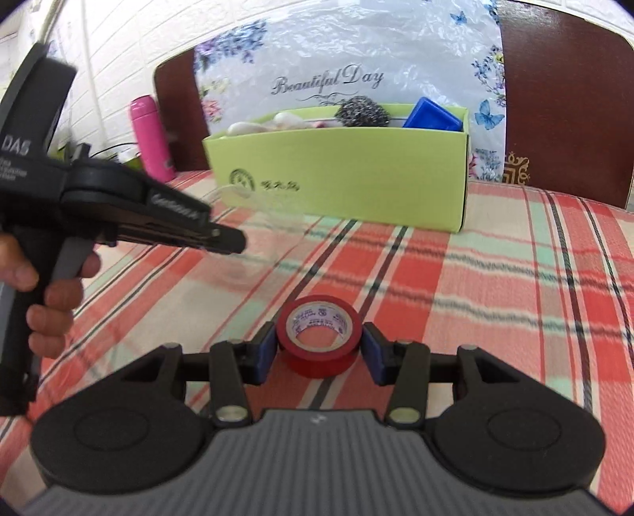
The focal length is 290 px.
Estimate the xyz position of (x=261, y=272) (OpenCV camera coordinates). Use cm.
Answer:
(-4.5, 1.2, 23.4)

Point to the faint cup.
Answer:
(262,234)

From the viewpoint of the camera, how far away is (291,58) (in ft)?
1.15

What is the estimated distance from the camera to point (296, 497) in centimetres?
3.5

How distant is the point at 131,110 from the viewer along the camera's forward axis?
0.46m

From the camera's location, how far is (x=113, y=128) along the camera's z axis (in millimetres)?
665

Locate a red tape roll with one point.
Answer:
(319, 335)

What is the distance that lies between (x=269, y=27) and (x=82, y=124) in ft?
3.02

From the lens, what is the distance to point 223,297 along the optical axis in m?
0.22

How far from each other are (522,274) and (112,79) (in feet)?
3.17

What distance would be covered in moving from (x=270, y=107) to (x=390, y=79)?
0.19 m

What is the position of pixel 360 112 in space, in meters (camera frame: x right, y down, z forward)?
(0.047, -0.159, 0.296)

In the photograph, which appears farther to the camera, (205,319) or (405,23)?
(405,23)

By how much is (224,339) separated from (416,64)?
357 mm

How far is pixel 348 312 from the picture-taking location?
12.8 cm

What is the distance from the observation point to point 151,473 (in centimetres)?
3.4

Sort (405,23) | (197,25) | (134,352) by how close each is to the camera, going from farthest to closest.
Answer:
(197,25), (405,23), (134,352)

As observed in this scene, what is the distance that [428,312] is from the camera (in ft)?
0.58
